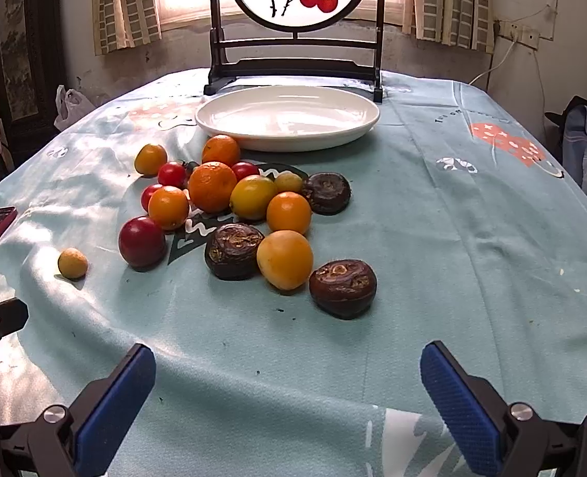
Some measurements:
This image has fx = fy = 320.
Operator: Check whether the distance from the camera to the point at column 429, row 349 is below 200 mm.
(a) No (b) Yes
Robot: b
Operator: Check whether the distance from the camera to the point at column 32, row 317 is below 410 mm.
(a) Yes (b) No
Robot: a
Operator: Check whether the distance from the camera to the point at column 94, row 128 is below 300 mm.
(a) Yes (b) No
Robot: b
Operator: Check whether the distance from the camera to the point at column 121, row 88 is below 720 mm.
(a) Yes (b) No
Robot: b
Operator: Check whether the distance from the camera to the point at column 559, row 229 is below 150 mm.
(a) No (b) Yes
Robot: a
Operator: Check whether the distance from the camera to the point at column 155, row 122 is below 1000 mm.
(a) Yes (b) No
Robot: a
